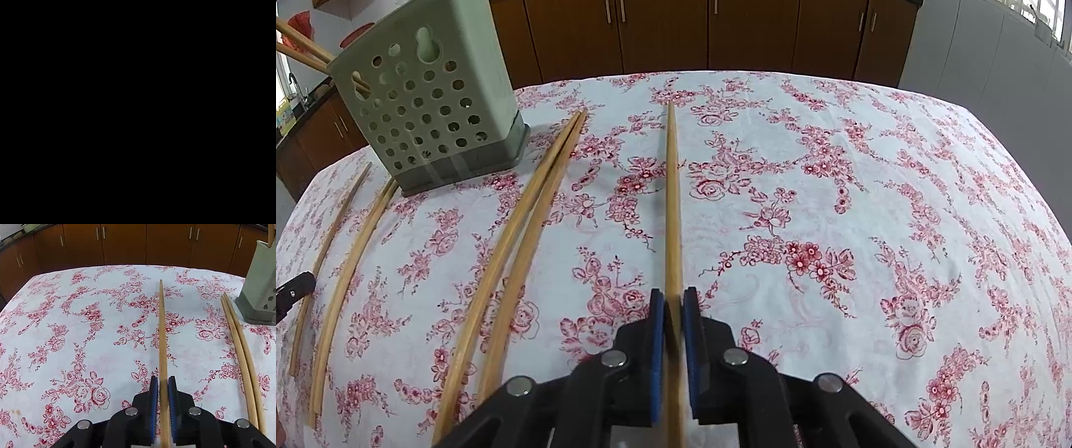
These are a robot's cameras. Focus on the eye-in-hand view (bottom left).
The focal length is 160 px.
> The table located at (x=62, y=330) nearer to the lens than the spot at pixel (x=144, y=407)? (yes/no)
no
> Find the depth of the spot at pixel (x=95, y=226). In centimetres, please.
The depth is 103.6cm.
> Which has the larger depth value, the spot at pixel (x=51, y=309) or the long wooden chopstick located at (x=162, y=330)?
The spot at pixel (x=51, y=309), by depth.
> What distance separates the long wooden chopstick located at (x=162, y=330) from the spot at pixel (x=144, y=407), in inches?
roughly 3.9in
